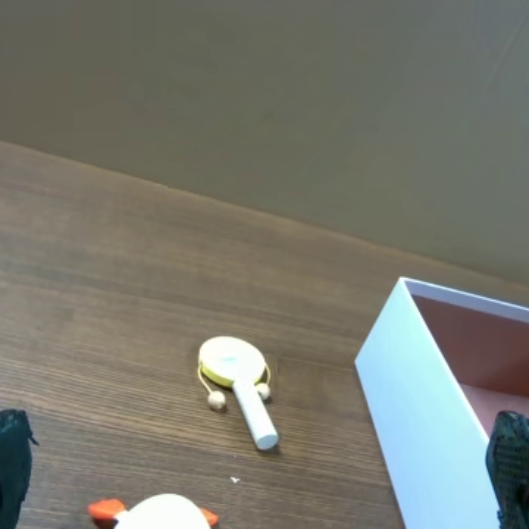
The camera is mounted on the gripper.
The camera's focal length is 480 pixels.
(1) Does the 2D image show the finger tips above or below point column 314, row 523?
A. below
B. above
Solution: B
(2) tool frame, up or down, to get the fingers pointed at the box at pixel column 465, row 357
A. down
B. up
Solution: A
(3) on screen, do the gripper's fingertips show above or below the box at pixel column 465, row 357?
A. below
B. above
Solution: A
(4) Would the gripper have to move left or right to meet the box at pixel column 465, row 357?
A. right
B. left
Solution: A
